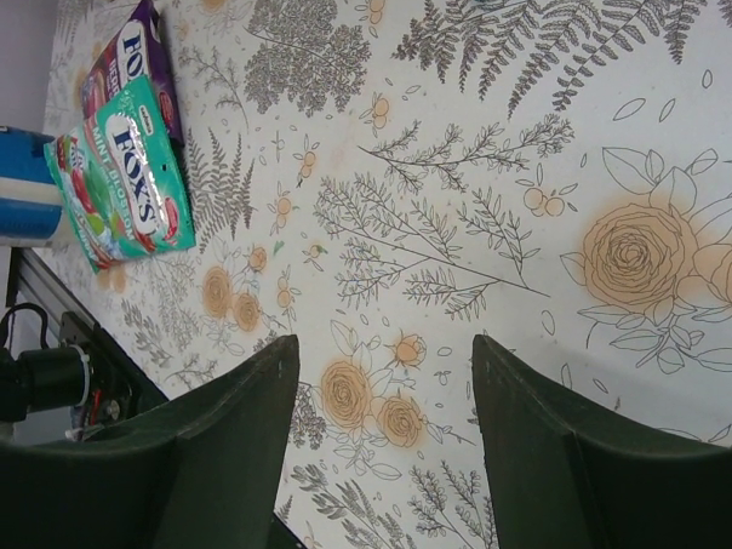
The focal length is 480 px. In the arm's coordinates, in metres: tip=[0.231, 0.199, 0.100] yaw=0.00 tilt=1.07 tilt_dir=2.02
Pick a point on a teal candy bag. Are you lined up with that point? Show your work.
Teal candy bag: pixel (114, 167)
Where the gripper would land if lowered vertically: (506, 333)
Gap right in the picture ≈ -0.332 m
Gap up in the picture ≈ 0.127 m
Picture right, in the arm's axes = (cos(yaw), sin(yaw)) = (cos(0.00), sin(0.00)) = (1.000, 0.000)
Picture up, in the arm's axes = (-sin(yaw), cos(yaw)) = (0.000, 1.000)
Move = gap right × picture right + gap up × picture up = -0.332 × (1.000, 0.000) + 0.127 × (0.000, 1.000) = (-0.332, 0.127) m
New position = tip + move = (0.231, 0.199) + (-0.332, 0.127) = (-0.101, 0.326) m
Length of the move = √((-0.332)² + 0.127²) = 0.355 m
Lined up (within 0.02 m)? 0.355 ≥ 0.02, so no
